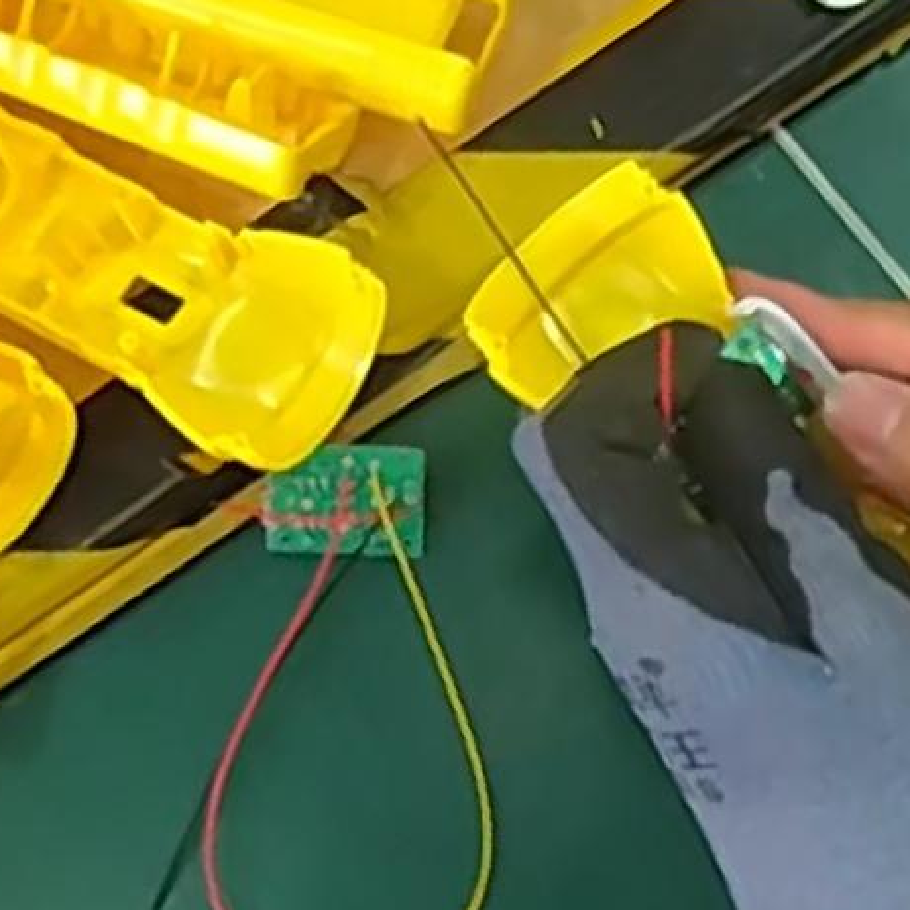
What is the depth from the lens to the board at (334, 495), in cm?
35.0
